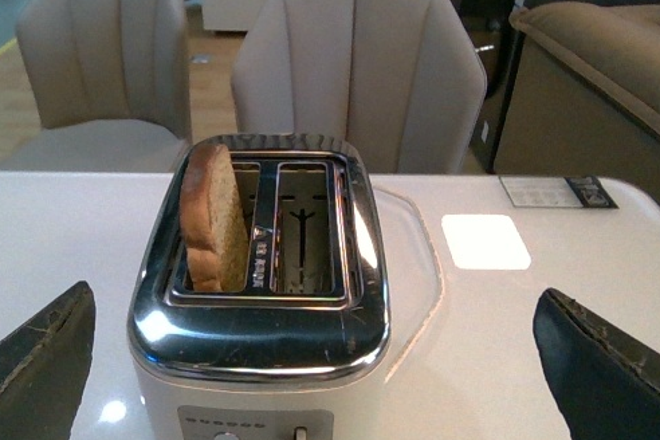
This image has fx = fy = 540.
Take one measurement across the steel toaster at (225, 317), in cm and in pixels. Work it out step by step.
True span ≈ 14.5 cm
Edge pixels: (129, 317), (388, 317)
Span in the image = 388 − 129 = 259 px
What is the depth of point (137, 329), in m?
0.294
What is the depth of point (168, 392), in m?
0.281
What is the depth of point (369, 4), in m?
1.094
